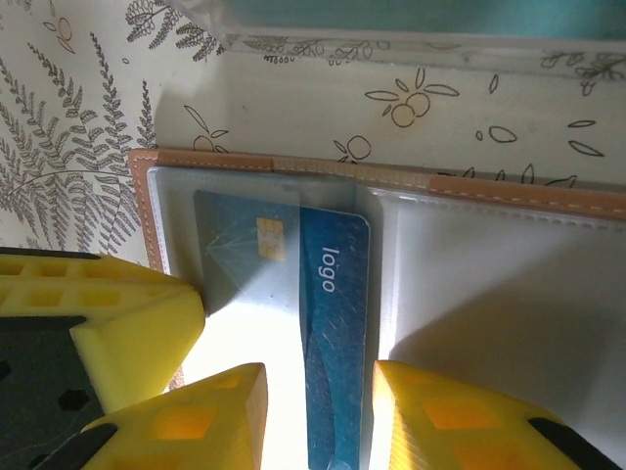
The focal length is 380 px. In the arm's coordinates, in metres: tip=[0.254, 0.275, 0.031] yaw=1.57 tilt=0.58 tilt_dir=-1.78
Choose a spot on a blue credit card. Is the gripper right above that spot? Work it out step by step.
Blue credit card: at (333, 323)
Where the gripper would land: (344, 354)
Error right in the image ≈ -0.003 m
Error up in the image ≈ 0.009 m
Image right, in the arm's axes = (cos(yaw), sin(yaw)) = (cos(1.57), sin(1.57)) = (0.001, 1.000)
Image up, in the arm's axes = (-sin(yaw), cos(yaw)) = (-1.000, 0.001)
Move = error right * image right + error up * image up = -0.003 * (0.001, 1.000) + 0.009 * (-1.000, 0.001) = (-0.009, -0.003) m
Target = tip + move = (0.254, 0.275) + (-0.009, -0.003) = (0.245, 0.272) m
Length of the move = sqrt((-0.009)^2 + (-0.003)^2) = 0.009 m
Lined up (within 0.02 m)? 0.009 < 0.02, so yes
